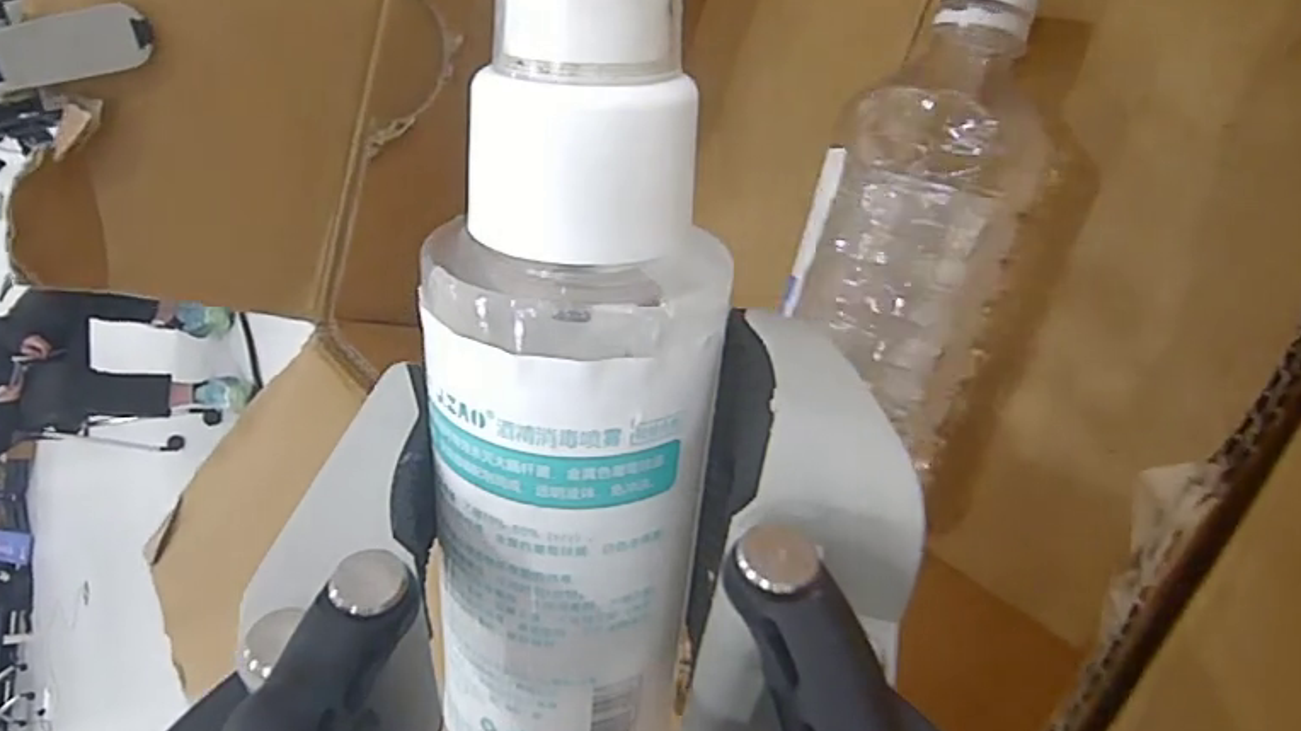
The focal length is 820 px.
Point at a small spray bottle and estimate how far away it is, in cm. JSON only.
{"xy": [578, 300], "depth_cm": 9.3}
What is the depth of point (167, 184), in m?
0.281
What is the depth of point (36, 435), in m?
2.350
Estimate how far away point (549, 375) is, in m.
0.095
